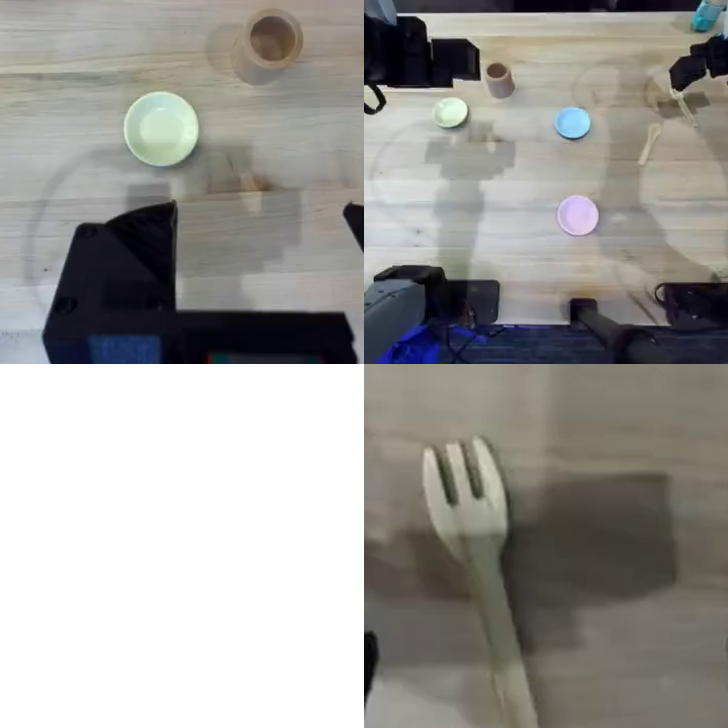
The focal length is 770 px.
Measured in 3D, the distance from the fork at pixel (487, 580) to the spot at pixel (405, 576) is 0.028 meters.
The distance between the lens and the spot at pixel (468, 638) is 0.267 meters.
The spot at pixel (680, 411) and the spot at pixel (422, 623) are 0.112 meters apart.
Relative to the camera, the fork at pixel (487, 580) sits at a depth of 0.260 meters.
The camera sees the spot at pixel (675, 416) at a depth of 0.256 meters.
